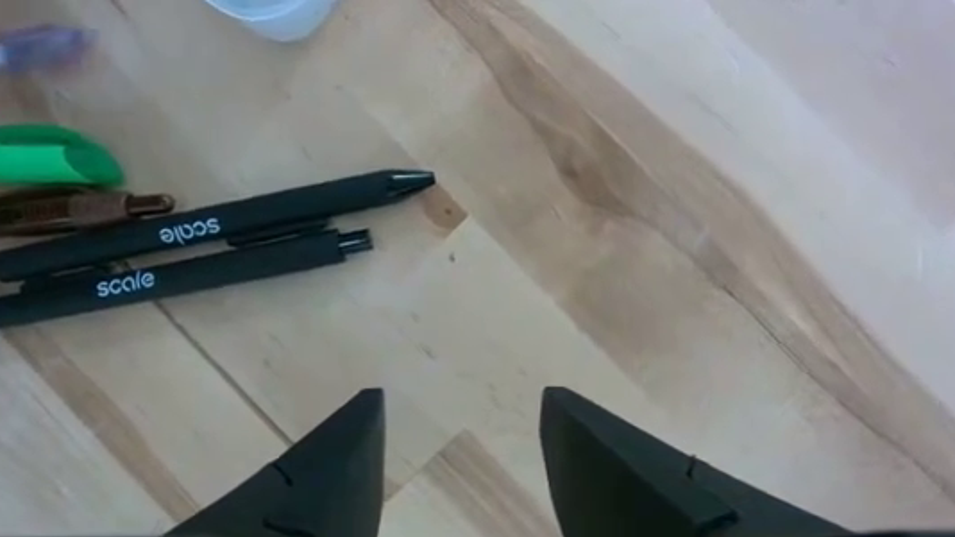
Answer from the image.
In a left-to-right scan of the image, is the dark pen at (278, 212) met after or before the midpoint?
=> before
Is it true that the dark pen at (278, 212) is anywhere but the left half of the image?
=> no
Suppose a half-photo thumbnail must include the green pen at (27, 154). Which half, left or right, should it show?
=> left
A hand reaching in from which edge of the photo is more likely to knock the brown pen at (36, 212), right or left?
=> left
